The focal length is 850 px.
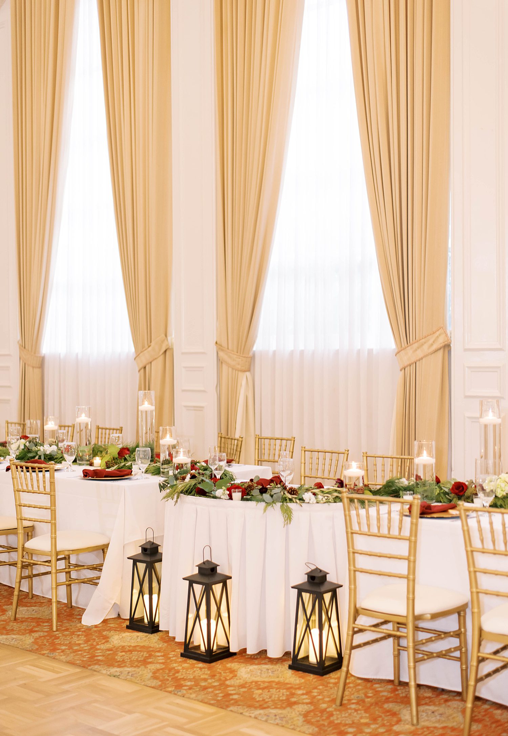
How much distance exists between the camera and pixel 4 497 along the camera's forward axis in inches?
250

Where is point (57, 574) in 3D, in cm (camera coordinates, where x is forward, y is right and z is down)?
(586, -136, 143)

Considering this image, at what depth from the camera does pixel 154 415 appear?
8.63 m

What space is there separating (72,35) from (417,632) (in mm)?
7952

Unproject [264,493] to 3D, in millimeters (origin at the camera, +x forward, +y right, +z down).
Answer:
(4590, 56, 678)

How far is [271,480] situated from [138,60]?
5.69 m

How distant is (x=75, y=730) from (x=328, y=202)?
517 cm

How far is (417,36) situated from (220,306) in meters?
2.95

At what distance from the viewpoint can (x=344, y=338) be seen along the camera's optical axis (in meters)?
7.53

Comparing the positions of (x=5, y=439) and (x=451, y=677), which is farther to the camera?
(x=5, y=439)

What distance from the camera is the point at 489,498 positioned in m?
4.07

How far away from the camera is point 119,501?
211 inches

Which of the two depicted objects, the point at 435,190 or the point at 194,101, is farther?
the point at 194,101

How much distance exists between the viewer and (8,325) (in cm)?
1045

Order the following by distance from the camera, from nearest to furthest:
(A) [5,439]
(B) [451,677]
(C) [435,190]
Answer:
1. (B) [451,677]
2. (C) [435,190]
3. (A) [5,439]

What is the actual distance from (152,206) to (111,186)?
0.97 meters

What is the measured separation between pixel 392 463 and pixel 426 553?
1.45 meters

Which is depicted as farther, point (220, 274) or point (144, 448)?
point (220, 274)

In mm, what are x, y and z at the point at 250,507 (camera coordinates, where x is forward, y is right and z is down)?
(4574, -19, 751)

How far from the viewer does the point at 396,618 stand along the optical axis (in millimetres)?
3676

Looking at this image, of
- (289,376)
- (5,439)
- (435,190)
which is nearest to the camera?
(435,190)

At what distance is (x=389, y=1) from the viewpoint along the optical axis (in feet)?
22.7

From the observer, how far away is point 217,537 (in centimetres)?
470
